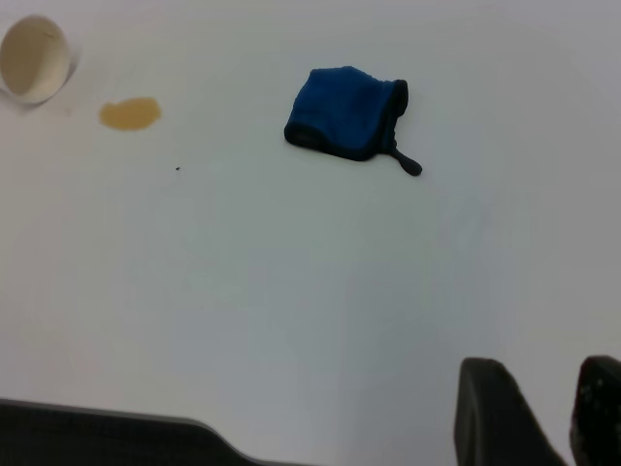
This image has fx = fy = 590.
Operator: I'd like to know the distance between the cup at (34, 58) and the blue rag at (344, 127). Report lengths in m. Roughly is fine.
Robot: 0.35 m
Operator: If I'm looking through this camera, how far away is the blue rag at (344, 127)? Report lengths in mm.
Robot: 616 mm
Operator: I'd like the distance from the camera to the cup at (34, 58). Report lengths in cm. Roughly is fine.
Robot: 66 cm
